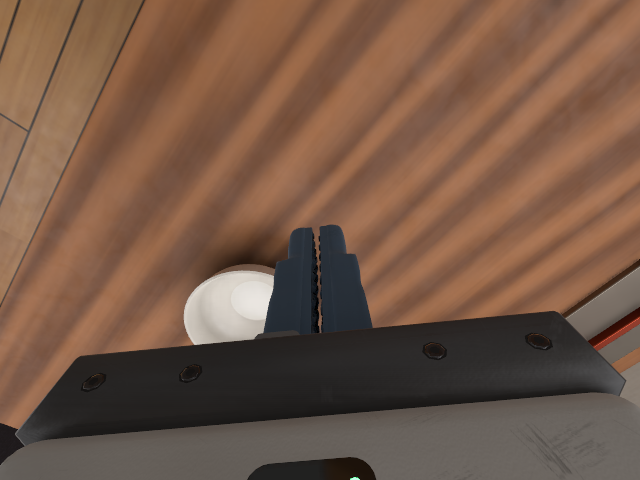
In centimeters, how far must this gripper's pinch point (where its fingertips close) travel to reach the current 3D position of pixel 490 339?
10.3

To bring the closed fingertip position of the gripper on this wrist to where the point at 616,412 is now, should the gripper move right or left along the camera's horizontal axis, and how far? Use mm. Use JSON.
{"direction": "right", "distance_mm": 47}

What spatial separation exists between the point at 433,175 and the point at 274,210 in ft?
0.536

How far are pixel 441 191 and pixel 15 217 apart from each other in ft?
4.823

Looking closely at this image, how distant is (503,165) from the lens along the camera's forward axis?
1.084 feet

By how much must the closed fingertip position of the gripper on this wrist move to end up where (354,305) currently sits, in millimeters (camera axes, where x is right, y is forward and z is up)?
(12, -61, -18)

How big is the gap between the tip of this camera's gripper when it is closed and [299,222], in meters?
0.193

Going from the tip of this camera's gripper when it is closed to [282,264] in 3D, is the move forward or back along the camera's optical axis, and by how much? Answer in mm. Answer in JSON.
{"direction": "back", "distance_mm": 34}

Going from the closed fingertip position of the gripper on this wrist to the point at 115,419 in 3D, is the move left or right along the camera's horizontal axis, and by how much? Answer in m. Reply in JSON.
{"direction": "left", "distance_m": 0.037}

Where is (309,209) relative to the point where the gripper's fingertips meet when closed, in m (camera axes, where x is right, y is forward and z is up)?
(-0.010, 0.184, 0.034)

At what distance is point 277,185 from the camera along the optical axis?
13.22 inches

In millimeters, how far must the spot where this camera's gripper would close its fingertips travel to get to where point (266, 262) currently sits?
222

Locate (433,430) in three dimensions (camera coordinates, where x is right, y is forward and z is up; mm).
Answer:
(18, 53, -30)

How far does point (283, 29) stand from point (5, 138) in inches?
49.57

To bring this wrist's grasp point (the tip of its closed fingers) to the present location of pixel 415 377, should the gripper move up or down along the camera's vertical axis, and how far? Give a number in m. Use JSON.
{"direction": "down", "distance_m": 0.024}

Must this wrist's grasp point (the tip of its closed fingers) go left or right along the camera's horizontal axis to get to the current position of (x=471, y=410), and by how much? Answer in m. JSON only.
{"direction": "right", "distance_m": 0.026}

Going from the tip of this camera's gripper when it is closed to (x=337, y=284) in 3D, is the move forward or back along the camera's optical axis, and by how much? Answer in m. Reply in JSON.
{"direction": "back", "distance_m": 0.050}

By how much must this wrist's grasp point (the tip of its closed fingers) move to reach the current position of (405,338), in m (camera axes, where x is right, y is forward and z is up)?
(0.019, -0.092, -0.019)

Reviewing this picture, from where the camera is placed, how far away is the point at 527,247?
0.373 metres

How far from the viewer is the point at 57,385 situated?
0.071m
